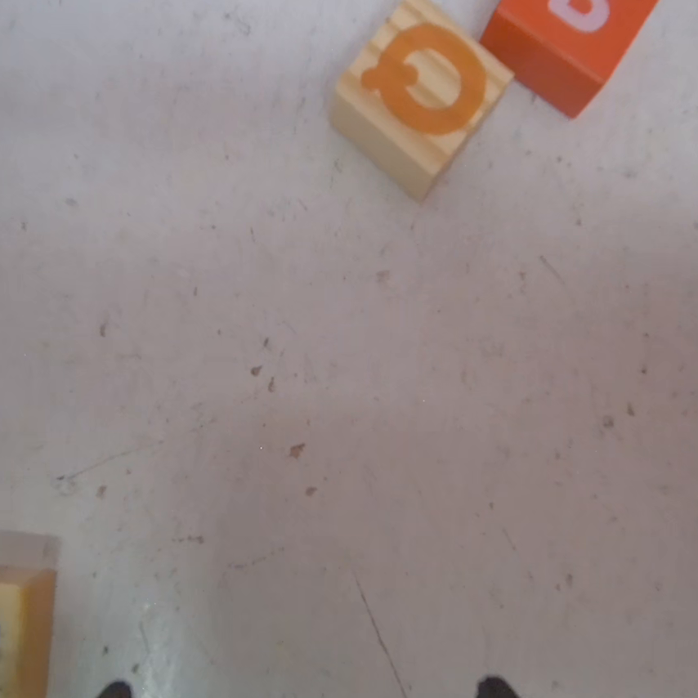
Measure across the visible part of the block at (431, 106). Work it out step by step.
Actual size ≈ 3.1 cm
Edge pixels: (362, 51), (469, 137)
Size in the image = sqrt((469 - 362)^2 + (137 - 51)^2) = 137 px
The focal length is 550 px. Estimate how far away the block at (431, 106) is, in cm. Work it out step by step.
Depth = focal length * actual size / size in the image = 550 * 3.1 / 137 = 12.4 cm
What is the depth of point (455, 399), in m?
0.135
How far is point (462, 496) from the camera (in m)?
0.134
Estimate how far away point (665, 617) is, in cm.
13.3
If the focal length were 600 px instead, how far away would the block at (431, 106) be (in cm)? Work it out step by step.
Depth = focal length * actual size / size in the image = 600 * 3.1 / 137 = 13.6 cm
